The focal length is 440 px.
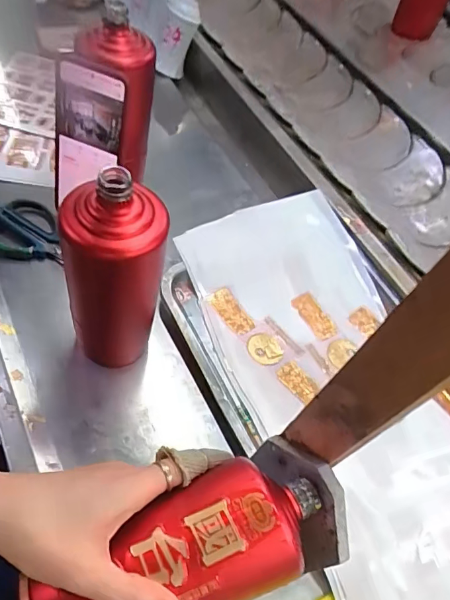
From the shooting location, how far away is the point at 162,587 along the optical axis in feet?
0.71

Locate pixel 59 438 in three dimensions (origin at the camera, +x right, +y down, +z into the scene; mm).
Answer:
(-158, 132, 384)

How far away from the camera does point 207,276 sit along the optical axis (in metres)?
0.56

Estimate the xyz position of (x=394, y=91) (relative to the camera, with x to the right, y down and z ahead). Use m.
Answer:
(0.281, -0.342, 0.897)

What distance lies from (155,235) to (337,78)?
26.57 inches

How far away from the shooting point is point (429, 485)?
16.73 inches

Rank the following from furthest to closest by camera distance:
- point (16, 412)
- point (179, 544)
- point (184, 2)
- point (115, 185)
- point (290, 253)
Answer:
point (184, 2), point (290, 253), point (16, 412), point (115, 185), point (179, 544)

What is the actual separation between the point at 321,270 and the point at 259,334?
0.463 feet

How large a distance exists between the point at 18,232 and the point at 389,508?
49.9cm

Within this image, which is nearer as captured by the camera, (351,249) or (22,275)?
(22,275)

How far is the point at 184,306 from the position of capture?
1.672ft

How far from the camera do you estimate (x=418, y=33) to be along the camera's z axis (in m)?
1.02

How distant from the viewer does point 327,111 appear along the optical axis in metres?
0.81

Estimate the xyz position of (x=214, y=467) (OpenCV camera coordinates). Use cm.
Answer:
(-0.8, 11.6, 28.4)

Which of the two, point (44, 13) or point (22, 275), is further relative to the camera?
point (44, 13)

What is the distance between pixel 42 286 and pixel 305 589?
40.5cm

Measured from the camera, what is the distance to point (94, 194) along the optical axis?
1.088ft

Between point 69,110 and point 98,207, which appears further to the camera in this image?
point 69,110

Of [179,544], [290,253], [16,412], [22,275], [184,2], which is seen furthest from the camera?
[184,2]

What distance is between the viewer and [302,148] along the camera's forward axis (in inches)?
28.49

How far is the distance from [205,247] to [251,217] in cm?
7.0

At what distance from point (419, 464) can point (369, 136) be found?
0.54m

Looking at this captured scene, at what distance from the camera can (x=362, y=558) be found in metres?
0.36
